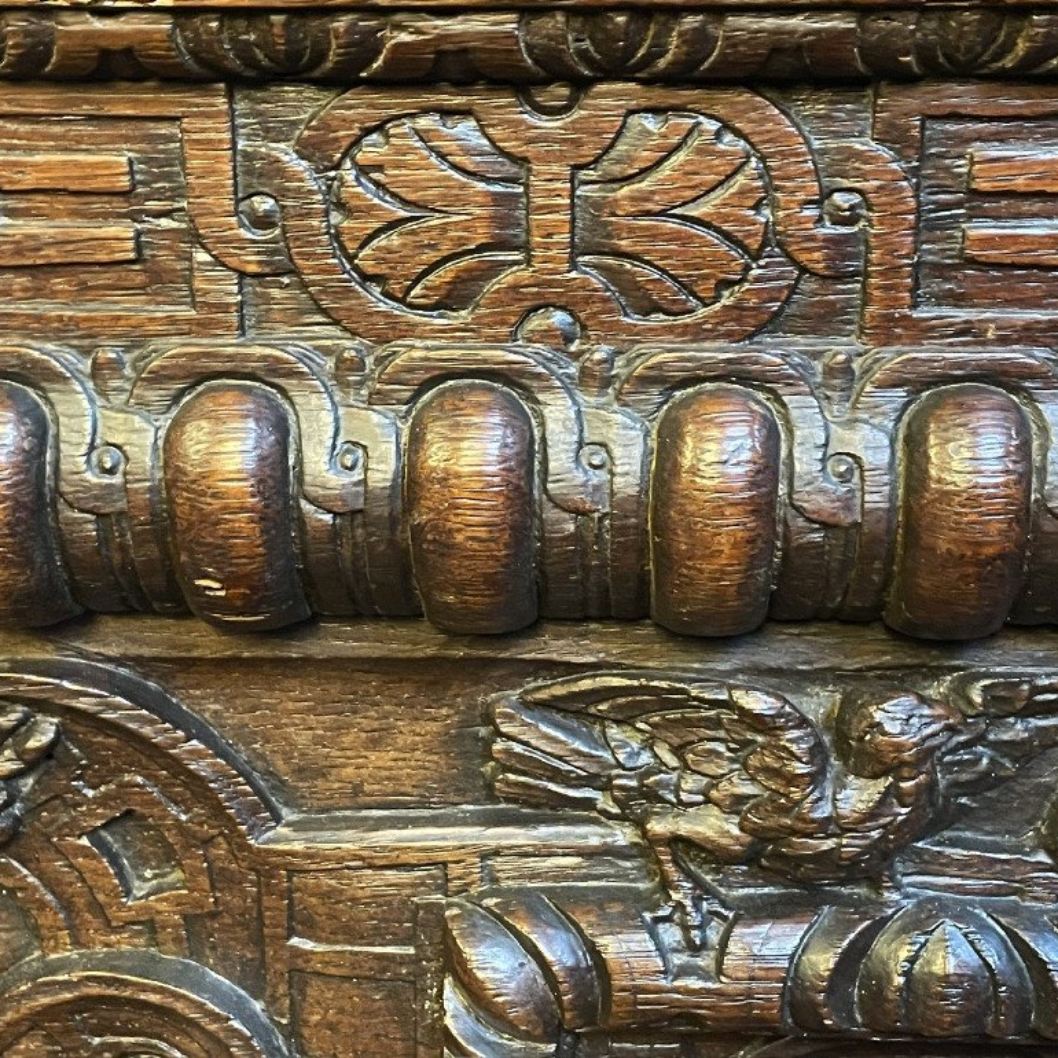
Measure longest side of the carved rosette medallion.
Answer: 11.3 centimetres
